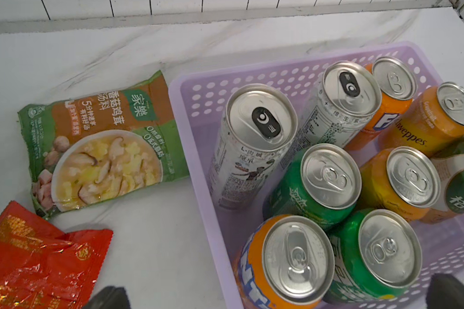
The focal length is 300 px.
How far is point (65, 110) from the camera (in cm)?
31.6
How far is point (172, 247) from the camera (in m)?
0.294
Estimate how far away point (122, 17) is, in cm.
42.6
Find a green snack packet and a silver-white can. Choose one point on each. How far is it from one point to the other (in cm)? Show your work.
Green snack packet: pixel (102, 141), depth ≈ 31.2 cm
Silver-white can: pixel (259, 117), depth ≈ 21.7 cm
Offset across the image ≈ 16.5 cm
Depth offset = 31.2 - 21.7 = 9.5 cm
Straight-line distance = √(offset across the image² + depth offset²) = √(16.5² + 9.5²) = 19.0 cm
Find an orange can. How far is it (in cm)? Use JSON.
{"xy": [442, 115], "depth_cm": 30.5}
